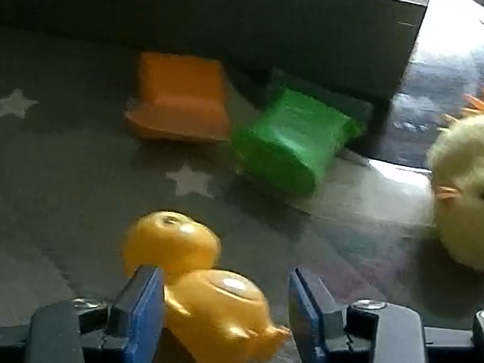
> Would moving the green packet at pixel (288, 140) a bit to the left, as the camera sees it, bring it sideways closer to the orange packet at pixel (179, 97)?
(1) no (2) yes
(2) yes
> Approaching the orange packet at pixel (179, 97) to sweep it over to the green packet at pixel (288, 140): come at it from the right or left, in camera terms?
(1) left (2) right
(1) left
